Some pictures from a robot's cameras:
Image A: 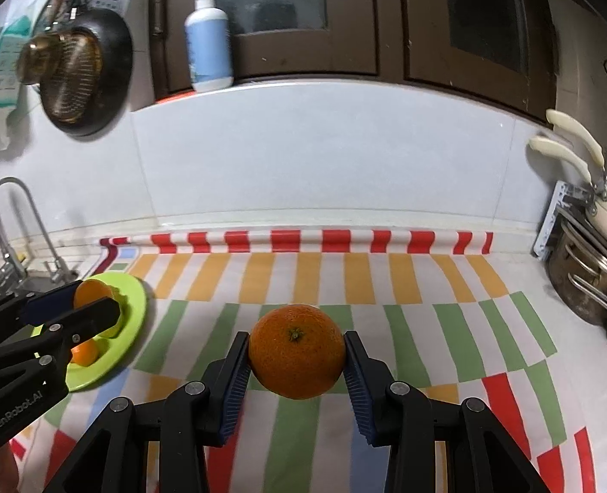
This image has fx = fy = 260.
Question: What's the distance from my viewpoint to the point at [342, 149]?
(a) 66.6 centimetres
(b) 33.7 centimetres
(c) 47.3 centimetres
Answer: b

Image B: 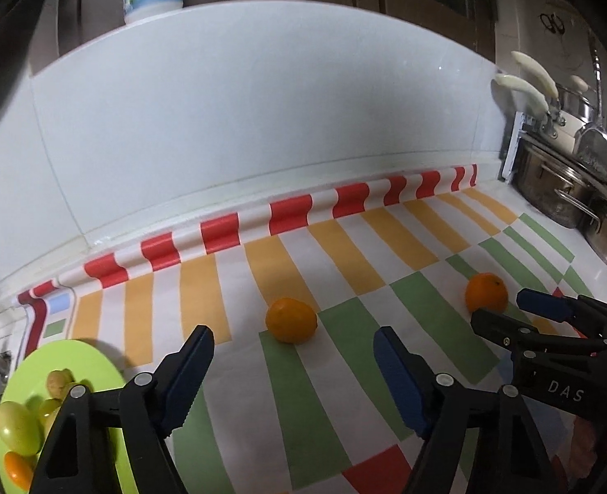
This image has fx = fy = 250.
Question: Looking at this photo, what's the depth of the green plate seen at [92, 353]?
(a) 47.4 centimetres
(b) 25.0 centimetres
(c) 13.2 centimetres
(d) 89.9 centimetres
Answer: c

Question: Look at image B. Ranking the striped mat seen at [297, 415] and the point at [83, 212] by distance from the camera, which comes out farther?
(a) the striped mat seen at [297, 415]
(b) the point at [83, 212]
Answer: b

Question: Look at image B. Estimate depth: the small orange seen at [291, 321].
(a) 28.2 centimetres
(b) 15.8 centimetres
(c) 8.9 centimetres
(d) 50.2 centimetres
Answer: b

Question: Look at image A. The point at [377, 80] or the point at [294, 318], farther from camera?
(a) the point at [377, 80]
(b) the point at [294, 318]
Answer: a

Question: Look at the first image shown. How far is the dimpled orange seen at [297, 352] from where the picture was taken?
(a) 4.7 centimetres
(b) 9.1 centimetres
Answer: b

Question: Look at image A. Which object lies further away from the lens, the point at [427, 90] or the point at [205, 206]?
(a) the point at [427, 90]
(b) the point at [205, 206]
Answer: b

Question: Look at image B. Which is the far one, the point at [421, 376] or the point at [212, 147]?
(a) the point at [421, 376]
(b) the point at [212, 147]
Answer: b

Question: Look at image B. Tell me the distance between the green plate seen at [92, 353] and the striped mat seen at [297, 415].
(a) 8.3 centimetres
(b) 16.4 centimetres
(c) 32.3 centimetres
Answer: b

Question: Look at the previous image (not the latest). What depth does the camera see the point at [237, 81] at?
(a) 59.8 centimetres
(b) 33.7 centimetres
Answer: b

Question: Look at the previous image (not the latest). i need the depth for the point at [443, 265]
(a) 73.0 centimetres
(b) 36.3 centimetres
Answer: b

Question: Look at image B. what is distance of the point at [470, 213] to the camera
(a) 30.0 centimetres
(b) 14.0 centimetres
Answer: a

